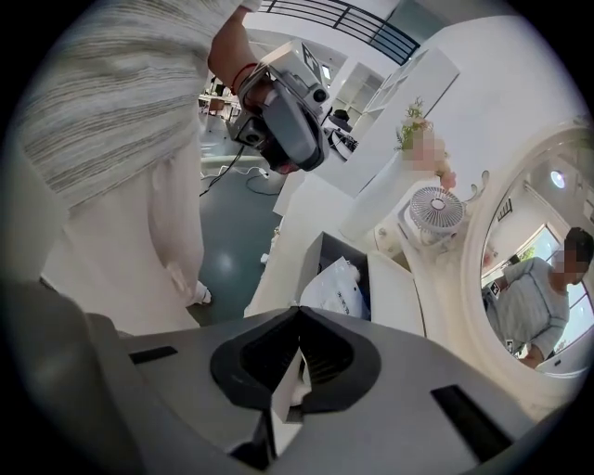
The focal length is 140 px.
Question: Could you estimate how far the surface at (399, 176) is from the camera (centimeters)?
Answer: I'd say 24.4cm.

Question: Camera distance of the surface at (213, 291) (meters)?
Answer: It's 0.794m away.

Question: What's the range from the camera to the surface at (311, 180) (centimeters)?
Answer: The camera is 49.3cm from the surface at (311, 180).

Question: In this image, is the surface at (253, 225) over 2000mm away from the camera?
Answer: No

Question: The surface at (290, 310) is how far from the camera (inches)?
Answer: It's 4.1in away.

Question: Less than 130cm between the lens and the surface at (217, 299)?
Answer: Yes

